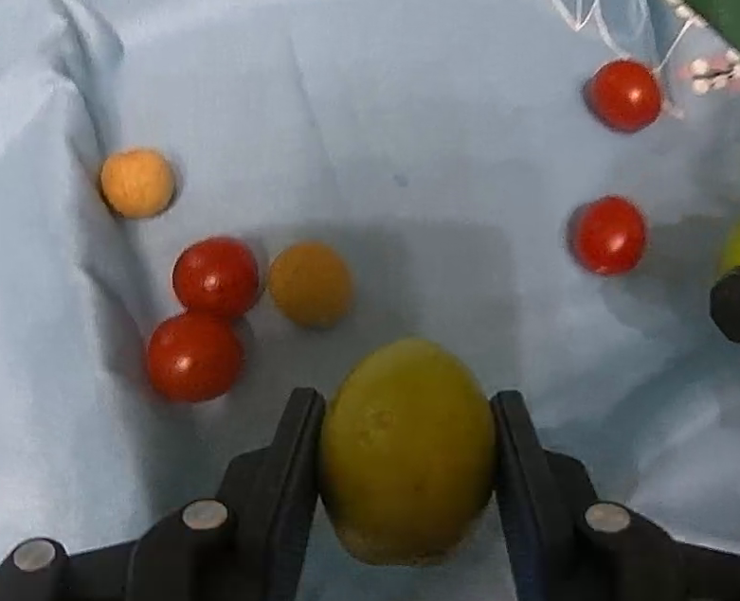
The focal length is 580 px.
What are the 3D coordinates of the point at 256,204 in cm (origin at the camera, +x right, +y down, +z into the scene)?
(-4.2, -3.4, 20.7)

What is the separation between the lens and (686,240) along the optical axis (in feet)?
0.653

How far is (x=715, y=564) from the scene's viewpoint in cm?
6.6

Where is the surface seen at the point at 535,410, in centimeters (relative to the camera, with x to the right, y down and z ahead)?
(5.1, 3.4, 17.2)

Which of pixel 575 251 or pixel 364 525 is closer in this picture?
pixel 364 525

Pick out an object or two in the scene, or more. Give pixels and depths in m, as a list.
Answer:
- yellow-green fruit (408, 464): 0.095 m
- orange fruit (311, 284): 0.173 m

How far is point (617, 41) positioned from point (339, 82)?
142mm

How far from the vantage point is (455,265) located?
0.197 metres

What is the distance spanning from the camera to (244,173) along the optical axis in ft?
0.699

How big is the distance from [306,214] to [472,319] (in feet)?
0.228

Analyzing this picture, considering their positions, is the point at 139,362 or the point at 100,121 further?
the point at 100,121

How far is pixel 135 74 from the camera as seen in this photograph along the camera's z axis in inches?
9.26

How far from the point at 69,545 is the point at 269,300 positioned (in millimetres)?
104

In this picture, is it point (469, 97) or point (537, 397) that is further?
point (469, 97)

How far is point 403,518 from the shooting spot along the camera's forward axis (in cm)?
9.4

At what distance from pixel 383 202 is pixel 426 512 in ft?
0.446

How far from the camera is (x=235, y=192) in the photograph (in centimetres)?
21.0

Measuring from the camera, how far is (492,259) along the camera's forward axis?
0.198 m
